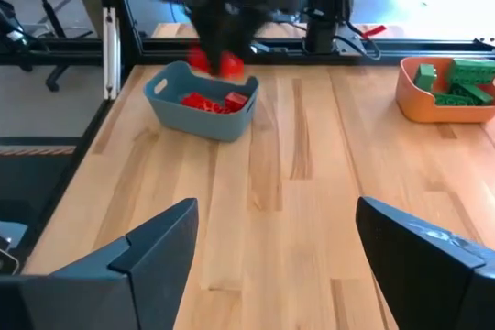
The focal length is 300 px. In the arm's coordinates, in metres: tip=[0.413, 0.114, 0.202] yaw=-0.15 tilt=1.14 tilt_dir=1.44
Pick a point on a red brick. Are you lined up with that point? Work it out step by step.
Red brick: pixel (231, 65)
Going straight down, the gripper lands: below the picture
Error right in the picture ~ -0.044 m
Error up in the picture ~ 0.257 m
Picture right, in the arm's axes = (cos(yaw), sin(yaw)) = (cos(-0.15), sin(-0.15)) = (0.989, -0.149)
Picture up, in the arm's axes = (-sin(yaw), cos(yaw)) = (0.149, 0.989)
Move = error right * picture right + error up * picture up = -0.044 * (0.989, -0.149) + 0.257 * (0.149, 0.989) = (-0.005, 0.261) m
New position = tip + move = (0.413, 0.114) + (-0.005, 0.261) = (0.408, 0.375) m
Distance to move = sqrt((-0.005)**2 + 0.261**2) = 0.261 m
Lined up (within 0.02 m)? 0.261 >= 0.02, so no
